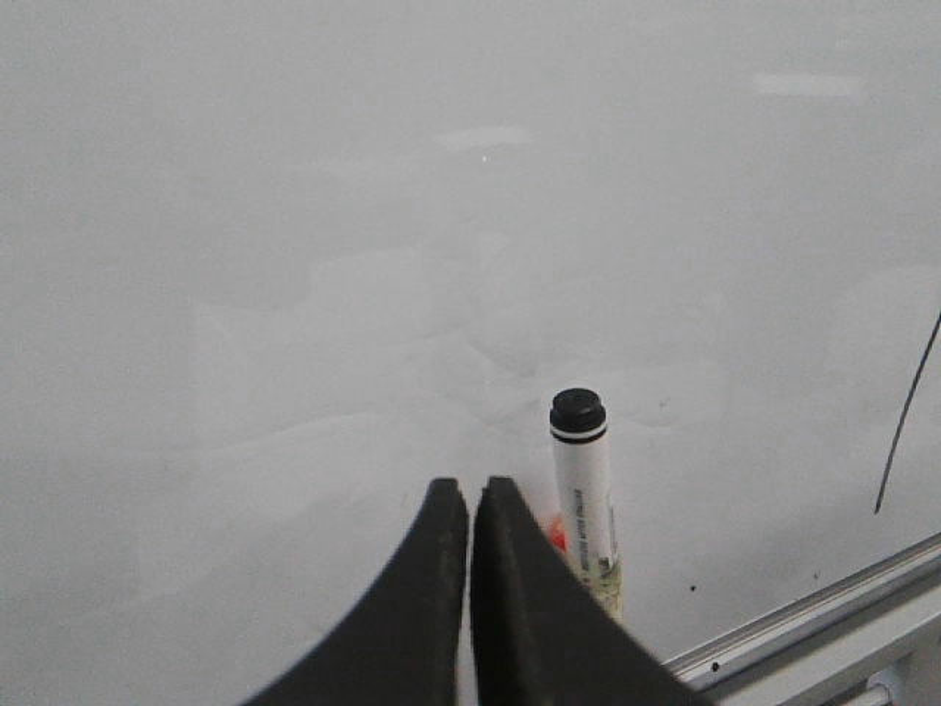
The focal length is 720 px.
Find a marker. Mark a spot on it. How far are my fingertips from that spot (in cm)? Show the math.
Where the fingertips would meet: pixel (469, 529), depth: about 11.6 cm
Marker: pixel (582, 493), depth: about 20.4 cm
Ahead = object depth - fingertip depth = 20.4 - 11.6 = 8.8 cm
Right of the fingertips: about 3.2 cm
Down from the fingertips: about 1.5 cm
Distance = sqrt(ahead^2 + right^2 + down^2) = sqrt(8.8^2 + 3.2^2 + 1.5^2) = 9.5 cm
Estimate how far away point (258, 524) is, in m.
0.193
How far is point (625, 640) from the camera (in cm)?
7.2
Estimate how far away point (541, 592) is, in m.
0.080
